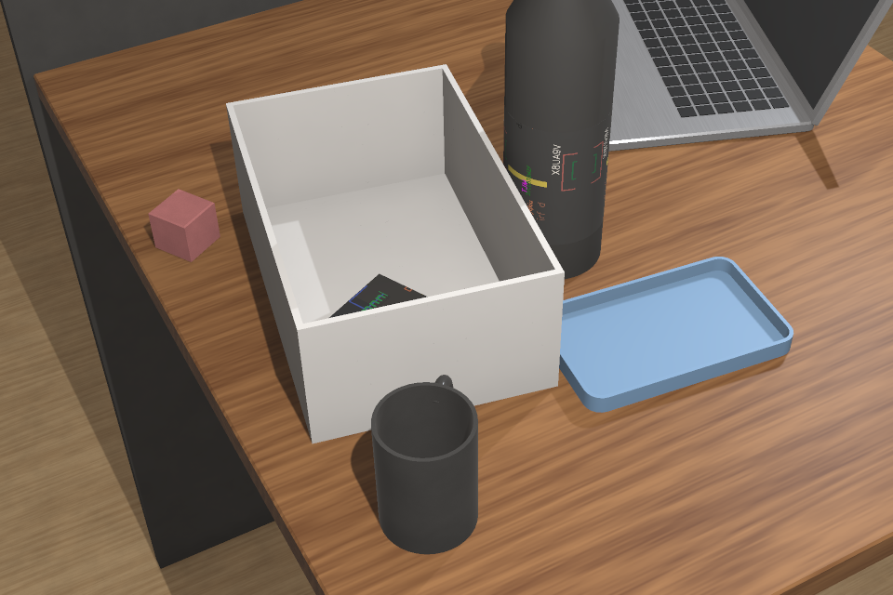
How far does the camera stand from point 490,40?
1.42 meters

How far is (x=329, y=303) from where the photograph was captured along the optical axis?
1.10 meters

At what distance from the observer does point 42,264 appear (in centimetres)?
250.5

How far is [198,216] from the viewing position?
1129 millimetres

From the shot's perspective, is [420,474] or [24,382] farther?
[24,382]

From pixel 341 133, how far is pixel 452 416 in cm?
36.5

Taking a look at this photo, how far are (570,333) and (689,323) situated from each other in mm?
100

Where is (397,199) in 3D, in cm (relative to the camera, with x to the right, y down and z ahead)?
(-4.6, -9.2, 120.2)

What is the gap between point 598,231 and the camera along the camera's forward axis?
111.1 cm

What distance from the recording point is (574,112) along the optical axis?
39.49 inches

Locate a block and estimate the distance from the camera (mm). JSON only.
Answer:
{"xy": [184, 225], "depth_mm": 1118}

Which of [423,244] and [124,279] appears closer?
[423,244]

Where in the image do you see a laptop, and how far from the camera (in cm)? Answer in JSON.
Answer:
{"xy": [732, 66], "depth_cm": 134.4}

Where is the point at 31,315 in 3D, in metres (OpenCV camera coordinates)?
(-0.774, 0.034, 2.397)

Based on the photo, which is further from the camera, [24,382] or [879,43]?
[879,43]

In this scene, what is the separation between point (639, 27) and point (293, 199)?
1.501 feet

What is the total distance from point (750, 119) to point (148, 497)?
1.05 meters

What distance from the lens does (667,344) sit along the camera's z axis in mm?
1053

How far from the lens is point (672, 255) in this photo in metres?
1.14
